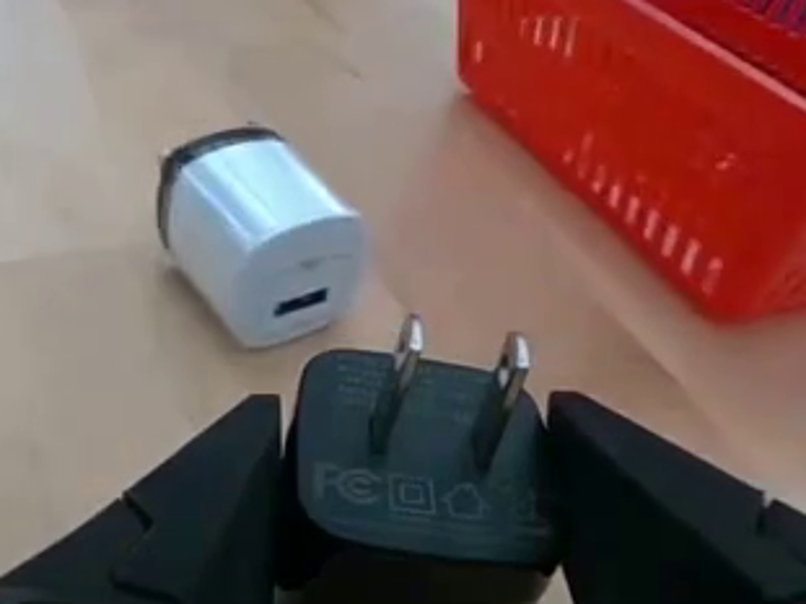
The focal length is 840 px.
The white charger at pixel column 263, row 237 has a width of 4.6 cm.
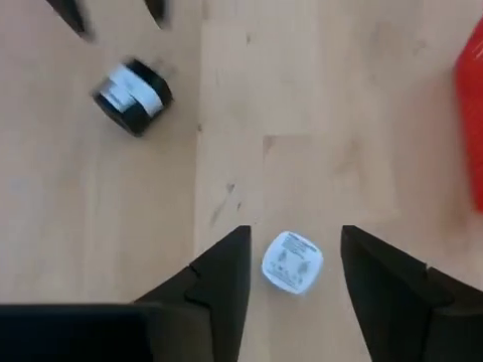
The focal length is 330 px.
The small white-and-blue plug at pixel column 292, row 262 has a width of 3.0 cm.
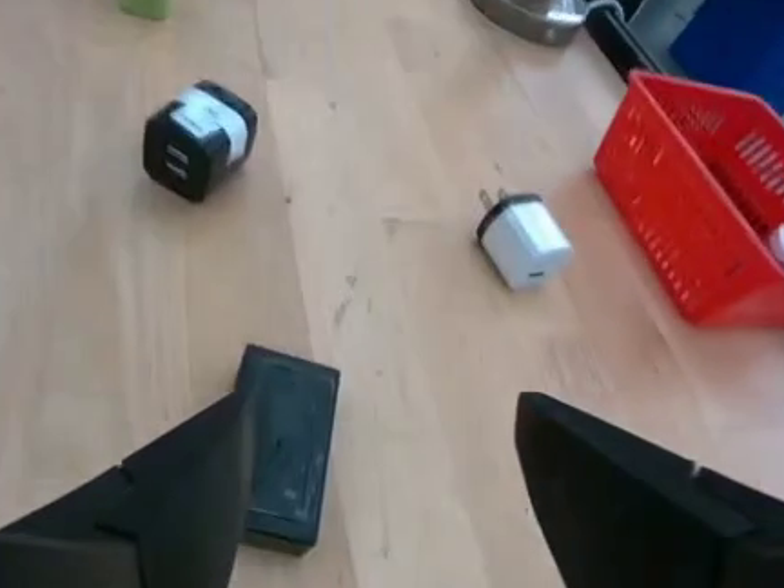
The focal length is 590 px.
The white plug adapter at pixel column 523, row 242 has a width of 3.3 cm.
